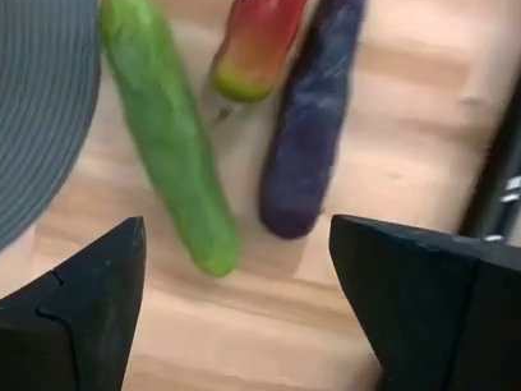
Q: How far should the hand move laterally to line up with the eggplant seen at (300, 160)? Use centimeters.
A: Right by 4.1 cm.
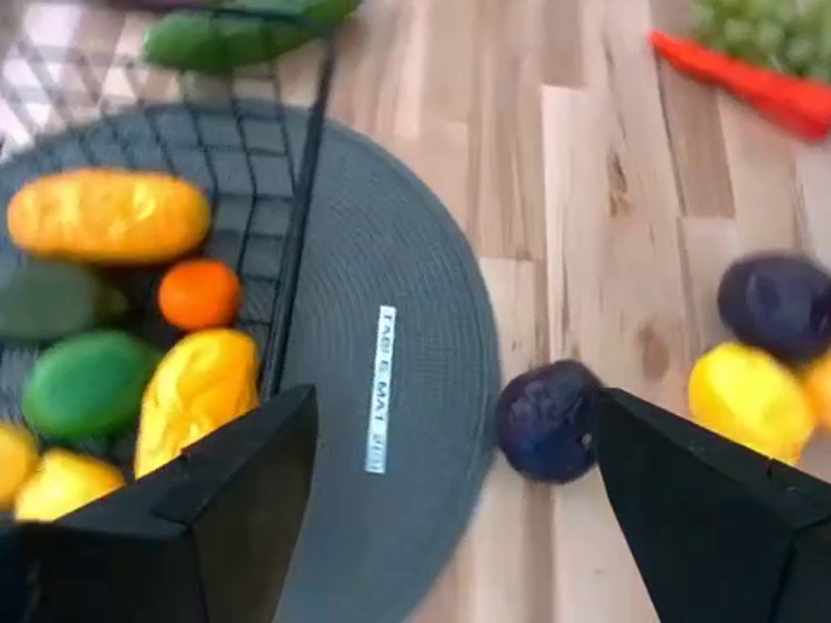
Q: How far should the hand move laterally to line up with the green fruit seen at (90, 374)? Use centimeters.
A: Left by 17.0 cm.
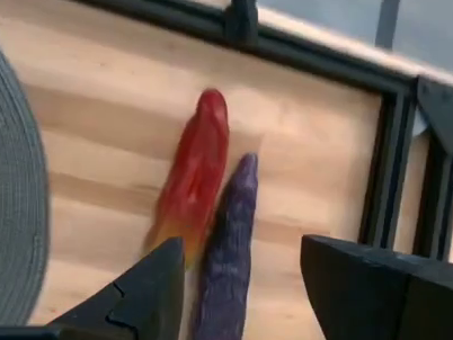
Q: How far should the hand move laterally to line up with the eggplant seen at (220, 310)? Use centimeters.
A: Left by 0.5 cm.
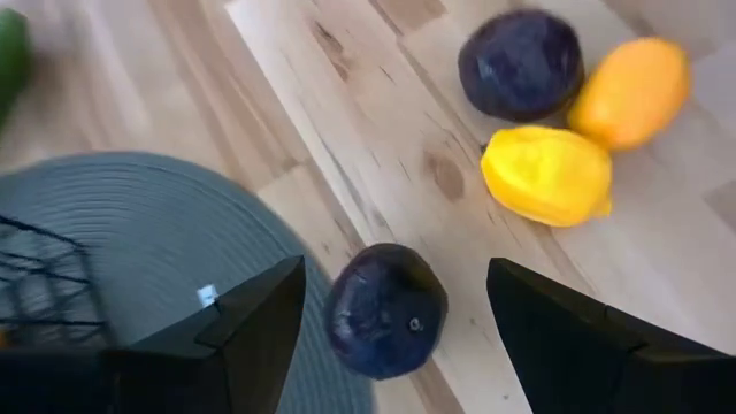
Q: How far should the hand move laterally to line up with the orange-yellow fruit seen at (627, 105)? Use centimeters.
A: Right by 12.1 cm.
